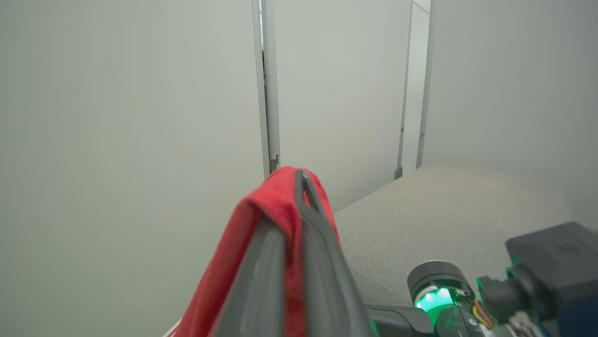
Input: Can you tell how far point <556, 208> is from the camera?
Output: About 66.0 cm
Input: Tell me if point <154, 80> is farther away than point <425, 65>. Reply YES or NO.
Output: NO
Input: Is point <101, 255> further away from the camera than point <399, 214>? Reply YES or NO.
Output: NO
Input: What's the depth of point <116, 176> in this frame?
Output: About 49.6 cm
